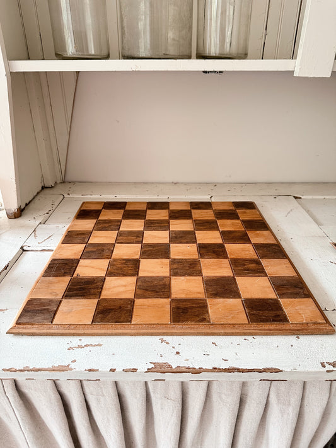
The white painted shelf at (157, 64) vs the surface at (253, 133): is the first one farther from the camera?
no
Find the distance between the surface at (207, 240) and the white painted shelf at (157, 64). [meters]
0.430 m
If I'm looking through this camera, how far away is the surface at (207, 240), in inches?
46.3 in
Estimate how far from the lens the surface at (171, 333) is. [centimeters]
87.8 cm
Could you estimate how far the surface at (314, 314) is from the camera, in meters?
0.909 m
